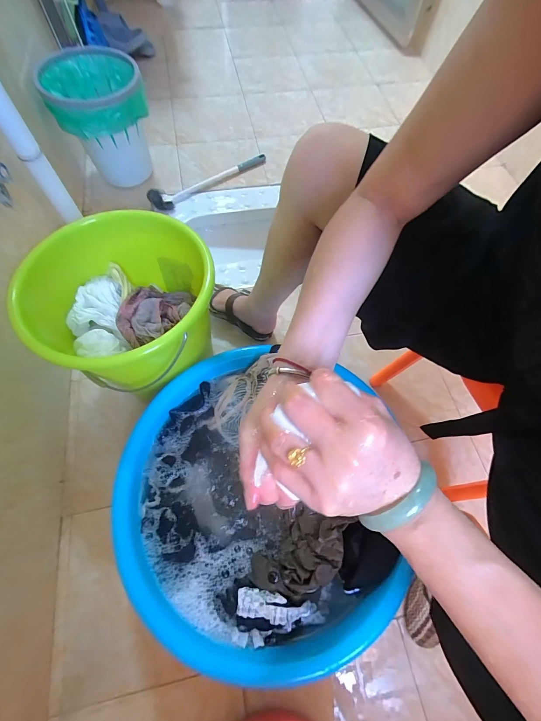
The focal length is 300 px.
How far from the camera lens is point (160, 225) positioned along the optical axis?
561 millimetres

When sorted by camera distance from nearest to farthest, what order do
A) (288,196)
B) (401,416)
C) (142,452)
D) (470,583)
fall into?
(470,583)
(288,196)
(142,452)
(401,416)

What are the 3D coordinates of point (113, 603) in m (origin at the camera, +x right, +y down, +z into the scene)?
(-0.299, 0.462, 0.565)

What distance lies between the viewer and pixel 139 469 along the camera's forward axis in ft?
1.708

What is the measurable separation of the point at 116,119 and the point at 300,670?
47.94 inches

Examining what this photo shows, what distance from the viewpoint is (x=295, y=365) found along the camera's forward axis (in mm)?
282

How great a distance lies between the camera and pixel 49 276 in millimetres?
582

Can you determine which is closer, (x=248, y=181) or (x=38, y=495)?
(x=38, y=495)

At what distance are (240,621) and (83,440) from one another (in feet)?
1.597

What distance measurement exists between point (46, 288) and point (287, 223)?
1.645ft

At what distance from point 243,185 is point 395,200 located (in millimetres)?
921

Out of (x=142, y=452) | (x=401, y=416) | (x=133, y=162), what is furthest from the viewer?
(x=133, y=162)

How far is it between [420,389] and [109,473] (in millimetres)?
755

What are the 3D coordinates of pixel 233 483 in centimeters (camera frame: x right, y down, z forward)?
(-6.5, 21.6, 52.0)

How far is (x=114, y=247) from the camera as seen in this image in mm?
599

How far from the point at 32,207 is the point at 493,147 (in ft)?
2.826

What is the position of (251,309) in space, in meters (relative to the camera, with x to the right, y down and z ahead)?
(-0.044, -0.122, 0.705)

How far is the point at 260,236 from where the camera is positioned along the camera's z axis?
3.496ft

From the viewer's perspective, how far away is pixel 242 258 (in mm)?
1098

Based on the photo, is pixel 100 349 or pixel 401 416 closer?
pixel 100 349

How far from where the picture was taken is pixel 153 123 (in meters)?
1.044

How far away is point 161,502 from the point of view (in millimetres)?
504

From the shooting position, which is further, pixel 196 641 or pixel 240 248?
pixel 240 248
